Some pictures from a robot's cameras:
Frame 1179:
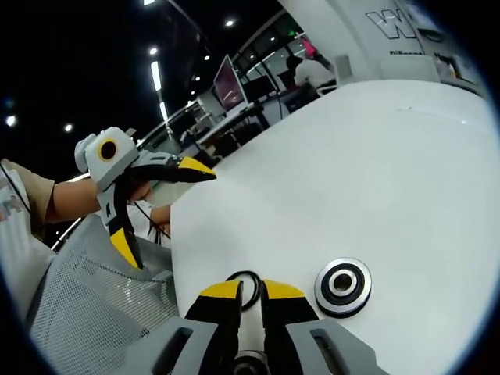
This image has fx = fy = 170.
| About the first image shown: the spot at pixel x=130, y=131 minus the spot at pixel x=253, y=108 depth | 88.4 in |
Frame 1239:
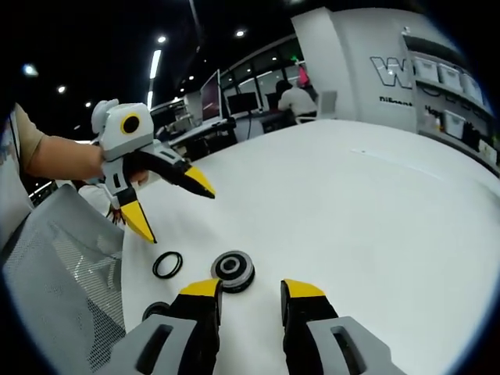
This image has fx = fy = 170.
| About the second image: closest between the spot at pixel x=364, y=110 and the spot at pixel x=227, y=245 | The spot at pixel x=227, y=245 |
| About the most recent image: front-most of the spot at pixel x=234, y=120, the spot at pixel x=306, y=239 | The spot at pixel x=306, y=239 |
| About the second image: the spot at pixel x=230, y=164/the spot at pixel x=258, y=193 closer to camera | The spot at pixel x=258, y=193 |
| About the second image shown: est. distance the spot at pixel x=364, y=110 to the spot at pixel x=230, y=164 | 40.7 in |
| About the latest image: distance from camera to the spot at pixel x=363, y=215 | 7.3 in |
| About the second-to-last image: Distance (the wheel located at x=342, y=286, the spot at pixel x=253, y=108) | 25.0 in |
